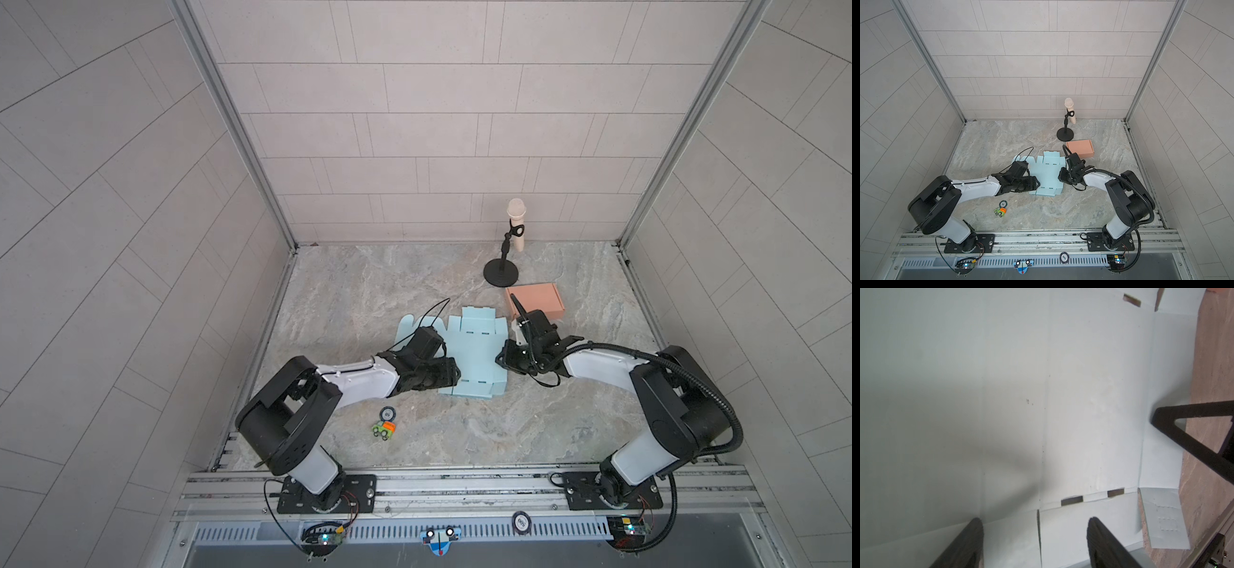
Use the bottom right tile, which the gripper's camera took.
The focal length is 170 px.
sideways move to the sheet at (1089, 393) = 4 centimeters to the right
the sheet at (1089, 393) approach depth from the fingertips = 6 centimeters
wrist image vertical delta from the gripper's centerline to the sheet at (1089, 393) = 5 centimeters up
